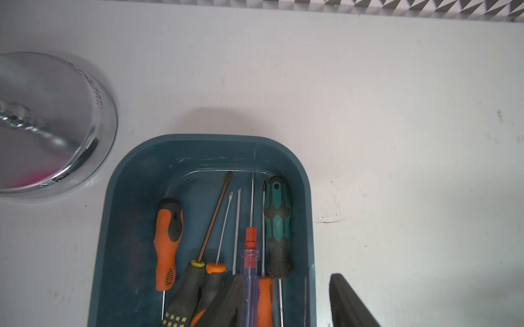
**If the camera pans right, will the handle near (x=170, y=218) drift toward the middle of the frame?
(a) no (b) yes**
a

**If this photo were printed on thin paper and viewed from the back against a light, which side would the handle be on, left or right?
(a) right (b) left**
a

